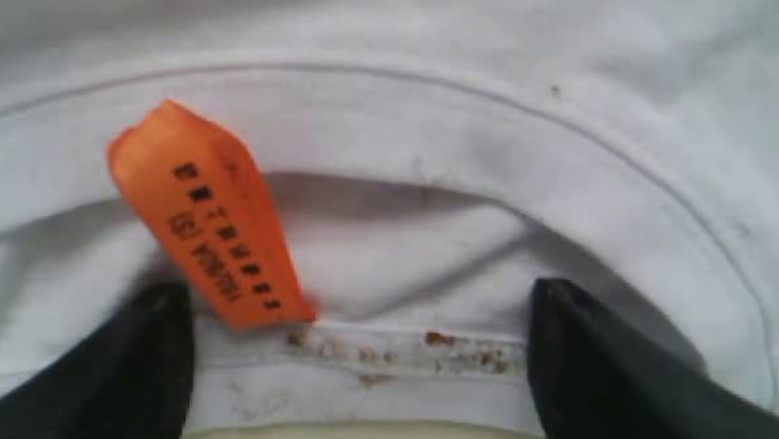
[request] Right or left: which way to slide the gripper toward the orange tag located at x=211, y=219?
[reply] Left.
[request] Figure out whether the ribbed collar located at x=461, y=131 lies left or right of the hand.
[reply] Right.
